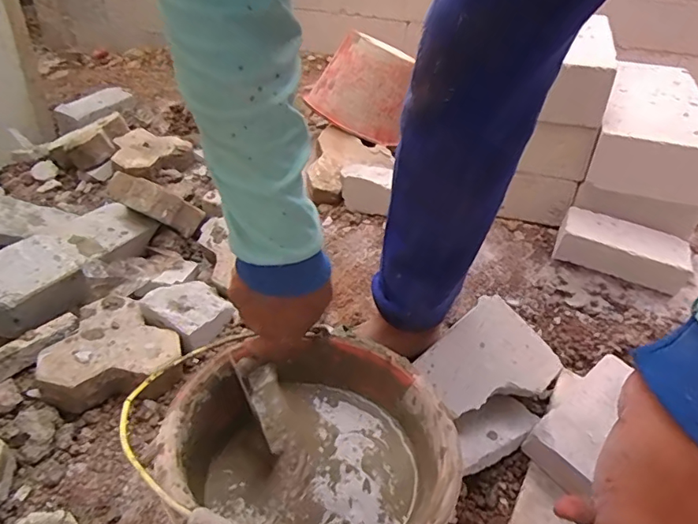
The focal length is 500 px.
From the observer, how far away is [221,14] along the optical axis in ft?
0.936

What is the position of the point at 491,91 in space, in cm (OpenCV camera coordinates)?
(13.7, -16.3, 47.7)

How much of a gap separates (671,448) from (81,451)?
697 mm

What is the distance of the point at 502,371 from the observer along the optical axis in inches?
26.70

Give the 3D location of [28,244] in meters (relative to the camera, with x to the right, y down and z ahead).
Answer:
(-0.524, -0.029, 0.817)

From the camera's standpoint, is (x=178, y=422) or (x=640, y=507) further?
(x=178, y=422)

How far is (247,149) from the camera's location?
1.096ft

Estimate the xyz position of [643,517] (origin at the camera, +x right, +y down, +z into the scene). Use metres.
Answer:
(0.135, 0.117, 0.229)

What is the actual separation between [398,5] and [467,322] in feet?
5.990

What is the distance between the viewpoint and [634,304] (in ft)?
2.687

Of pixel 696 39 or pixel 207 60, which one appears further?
pixel 696 39

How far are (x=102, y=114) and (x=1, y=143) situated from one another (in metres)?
0.355

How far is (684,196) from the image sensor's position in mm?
801

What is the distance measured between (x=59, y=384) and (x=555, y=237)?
32.96 inches

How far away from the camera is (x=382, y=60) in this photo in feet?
3.578

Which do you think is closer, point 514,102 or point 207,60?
point 207,60

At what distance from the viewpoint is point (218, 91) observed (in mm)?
307

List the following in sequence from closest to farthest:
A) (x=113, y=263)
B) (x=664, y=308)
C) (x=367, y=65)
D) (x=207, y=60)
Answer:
1. (x=207, y=60)
2. (x=664, y=308)
3. (x=113, y=263)
4. (x=367, y=65)

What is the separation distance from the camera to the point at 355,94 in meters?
1.100

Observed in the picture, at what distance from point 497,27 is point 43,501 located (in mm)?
725

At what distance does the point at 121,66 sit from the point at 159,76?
221 millimetres

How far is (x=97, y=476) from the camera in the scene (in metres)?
0.648

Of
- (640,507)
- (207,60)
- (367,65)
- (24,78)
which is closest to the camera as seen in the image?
(640,507)
